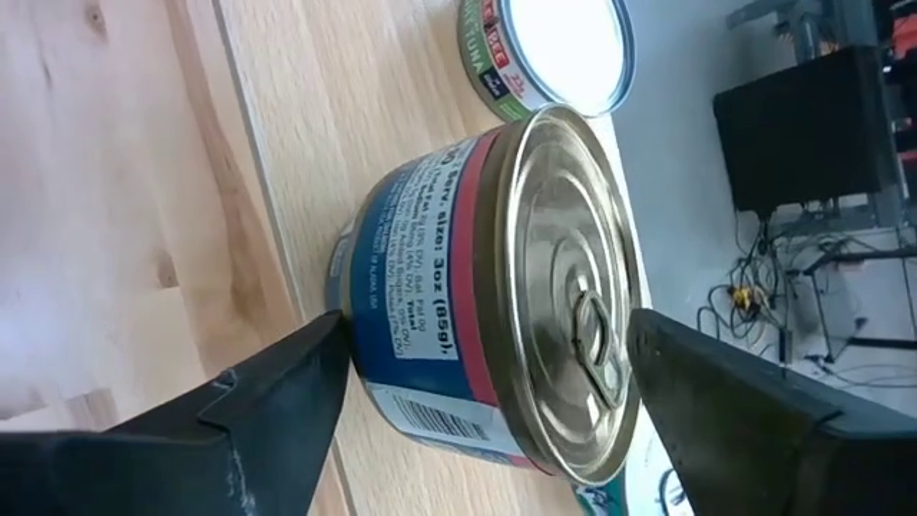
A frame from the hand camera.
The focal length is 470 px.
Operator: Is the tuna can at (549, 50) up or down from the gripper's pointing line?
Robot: Move up.
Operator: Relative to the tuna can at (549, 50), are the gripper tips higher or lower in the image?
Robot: In the image, the gripper tips appear lower than the tuna can at (549, 50).
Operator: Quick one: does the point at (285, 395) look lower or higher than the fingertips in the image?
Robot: In the image, the point at (285, 395) appears lower than the fingertips.
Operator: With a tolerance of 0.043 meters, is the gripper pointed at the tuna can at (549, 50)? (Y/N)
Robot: N.
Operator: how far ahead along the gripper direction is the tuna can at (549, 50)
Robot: I'd say 4.6 inches.
